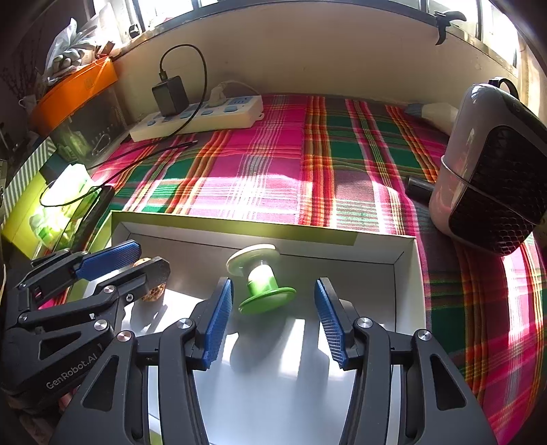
> Judging by depth only, is the surface at (321, 282) nearer to the viewer than the surface at (143, 138)? Reply YES or NO.
YES.
> The surface at (397, 96) farther than the surface at (299, 303) by?
156 mm.
> Where along the depth axis is the surface at (407, 80), counting from the camera?
249 mm.
> I'd like the distance from the camera to the surface at (434, 298).
113 mm.
> Quick one: depth of the surface at (386, 91)?
285 mm.
> How far is it from the surface at (407, 80) over to the surface at (386, 91)?
52 mm.
